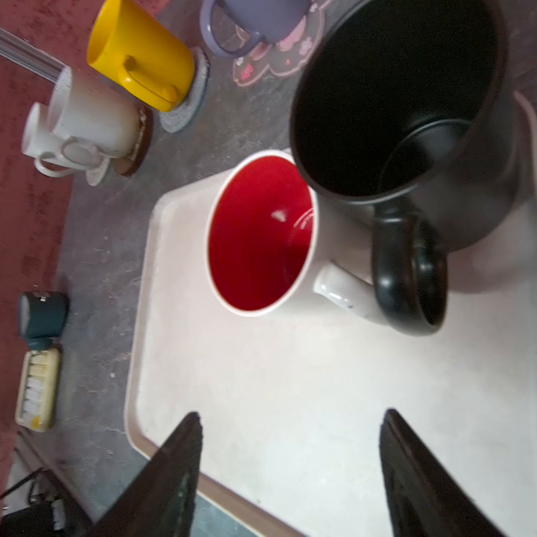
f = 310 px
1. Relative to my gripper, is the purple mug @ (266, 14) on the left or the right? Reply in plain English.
Left, no doubt.
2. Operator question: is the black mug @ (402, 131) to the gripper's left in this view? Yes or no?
No.
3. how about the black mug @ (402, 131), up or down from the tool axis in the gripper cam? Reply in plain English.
Direction: up.
